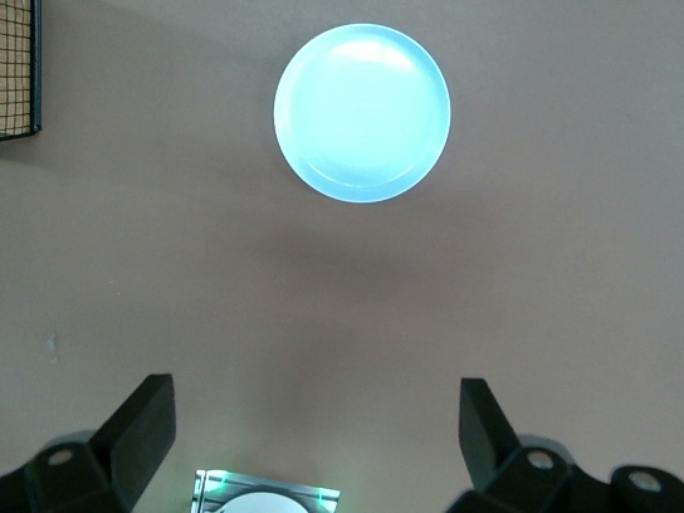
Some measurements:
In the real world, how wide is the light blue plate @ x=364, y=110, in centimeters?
18.6 cm
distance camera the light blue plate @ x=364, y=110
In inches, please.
20.7 in
